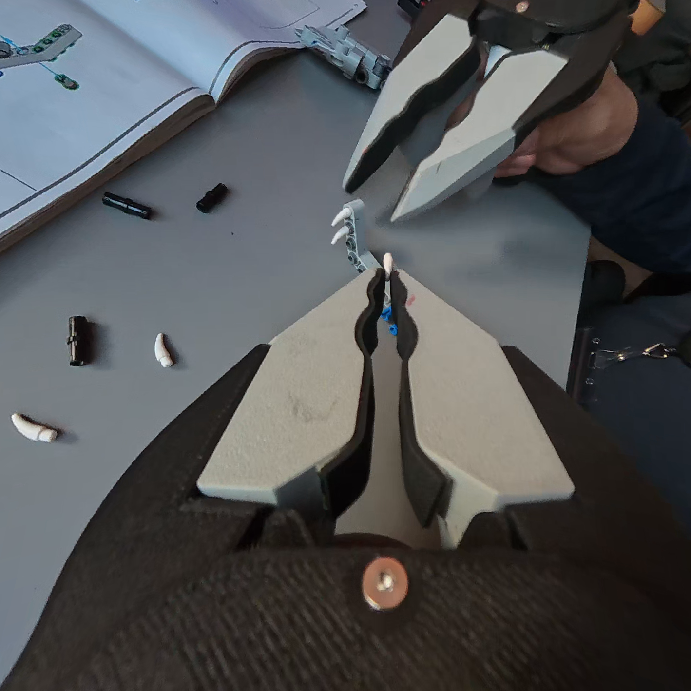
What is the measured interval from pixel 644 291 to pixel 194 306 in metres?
0.426

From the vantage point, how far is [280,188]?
0.639ft

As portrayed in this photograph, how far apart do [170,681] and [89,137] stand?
181 millimetres

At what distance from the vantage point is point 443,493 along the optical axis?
2.79 inches

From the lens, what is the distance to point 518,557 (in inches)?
2.08

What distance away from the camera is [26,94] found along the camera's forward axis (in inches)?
6.19

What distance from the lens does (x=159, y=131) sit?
6.78 inches

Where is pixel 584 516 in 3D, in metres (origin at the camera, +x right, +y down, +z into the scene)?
(0.038, 0.026, 0.060)

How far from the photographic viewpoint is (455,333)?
0.097 meters

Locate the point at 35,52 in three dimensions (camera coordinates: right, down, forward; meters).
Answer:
(-0.122, -0.118, 0.162)

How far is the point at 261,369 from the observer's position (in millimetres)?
93

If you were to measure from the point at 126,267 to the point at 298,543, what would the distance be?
0.134m

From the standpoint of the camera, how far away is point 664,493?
225mm

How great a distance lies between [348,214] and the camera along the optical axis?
172mm

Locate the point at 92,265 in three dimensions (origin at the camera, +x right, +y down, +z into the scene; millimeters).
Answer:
(-90, -31, 153)

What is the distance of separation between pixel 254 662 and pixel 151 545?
0.025m

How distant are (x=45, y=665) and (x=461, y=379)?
74mm
